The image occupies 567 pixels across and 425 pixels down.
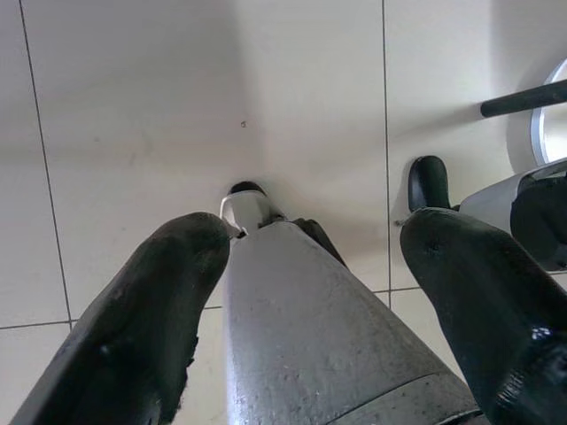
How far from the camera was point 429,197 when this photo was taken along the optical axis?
0.60m

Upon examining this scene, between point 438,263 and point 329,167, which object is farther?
point 329,167

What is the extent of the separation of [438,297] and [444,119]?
635mm

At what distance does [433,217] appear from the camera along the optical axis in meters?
0.09

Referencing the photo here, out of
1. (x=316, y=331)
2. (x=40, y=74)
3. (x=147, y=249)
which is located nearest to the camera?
(x=147, y=249)

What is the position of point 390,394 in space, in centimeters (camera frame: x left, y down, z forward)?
(-2.7, 4.8, 9.2)

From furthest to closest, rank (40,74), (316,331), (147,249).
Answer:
(40,74)
(316,331)
(147,249)

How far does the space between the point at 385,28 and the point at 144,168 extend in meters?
0.48

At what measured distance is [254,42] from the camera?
0.60m

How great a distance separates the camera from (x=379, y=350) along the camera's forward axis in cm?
10.6

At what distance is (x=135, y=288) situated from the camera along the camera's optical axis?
6.6 centimetres

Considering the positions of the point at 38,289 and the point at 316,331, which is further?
the point at 38,289

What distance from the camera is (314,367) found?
0.11 metres

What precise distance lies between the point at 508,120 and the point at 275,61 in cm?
43.0

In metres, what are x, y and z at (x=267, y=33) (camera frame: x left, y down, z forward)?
(0.031, -0.295, 0.600)

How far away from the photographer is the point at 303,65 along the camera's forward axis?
61.0cm

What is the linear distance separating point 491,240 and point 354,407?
54 millimetres

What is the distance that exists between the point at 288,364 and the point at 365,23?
63.3 cm

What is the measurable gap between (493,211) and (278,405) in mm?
337

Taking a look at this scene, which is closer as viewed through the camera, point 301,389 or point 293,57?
point 301,389

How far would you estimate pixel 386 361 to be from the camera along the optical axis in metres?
0.10

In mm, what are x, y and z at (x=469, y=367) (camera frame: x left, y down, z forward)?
(-38, 33, 74)

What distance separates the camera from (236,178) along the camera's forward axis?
619 mm
